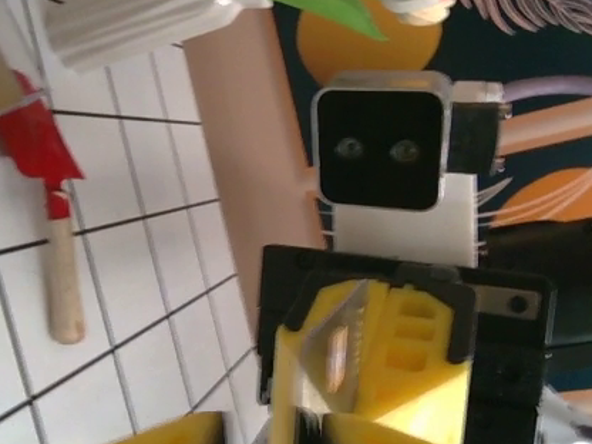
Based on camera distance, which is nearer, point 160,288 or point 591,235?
point 591,235

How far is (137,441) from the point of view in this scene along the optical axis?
0.250ft

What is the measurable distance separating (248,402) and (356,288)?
1.856 feet

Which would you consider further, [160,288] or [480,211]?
[480,211]

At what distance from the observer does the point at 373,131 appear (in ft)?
0.601

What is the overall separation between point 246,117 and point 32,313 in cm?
46.0

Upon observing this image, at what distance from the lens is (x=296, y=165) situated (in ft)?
2.506

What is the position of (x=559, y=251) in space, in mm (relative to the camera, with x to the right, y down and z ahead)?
(117, 13, 256)

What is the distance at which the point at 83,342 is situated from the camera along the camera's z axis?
16.58 inches

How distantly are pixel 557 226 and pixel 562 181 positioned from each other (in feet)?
1.518

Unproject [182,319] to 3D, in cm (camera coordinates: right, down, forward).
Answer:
(-11.8, 10.1, 57.8)

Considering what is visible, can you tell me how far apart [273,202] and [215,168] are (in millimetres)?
96

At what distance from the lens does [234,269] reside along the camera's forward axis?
0.734m

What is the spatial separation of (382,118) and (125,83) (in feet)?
1.457

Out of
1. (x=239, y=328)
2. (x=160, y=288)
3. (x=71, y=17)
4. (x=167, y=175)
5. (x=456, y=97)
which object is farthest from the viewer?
(x=239, y=328)

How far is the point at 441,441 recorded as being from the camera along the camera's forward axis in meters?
0.137

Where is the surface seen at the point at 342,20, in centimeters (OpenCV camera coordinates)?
(3.6, -15.7, 44.4)

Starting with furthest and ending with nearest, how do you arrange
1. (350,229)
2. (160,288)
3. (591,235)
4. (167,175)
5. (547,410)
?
1. (167,175)
2. (160,288)
3. (547,410)
4. (591,235)
5. (350,229)

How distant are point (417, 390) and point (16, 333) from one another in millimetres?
314

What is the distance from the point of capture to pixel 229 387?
65.0 centimetres

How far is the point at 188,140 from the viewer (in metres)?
0.678

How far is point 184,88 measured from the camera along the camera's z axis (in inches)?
27.50

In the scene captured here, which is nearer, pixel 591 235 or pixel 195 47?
pixel 591 235
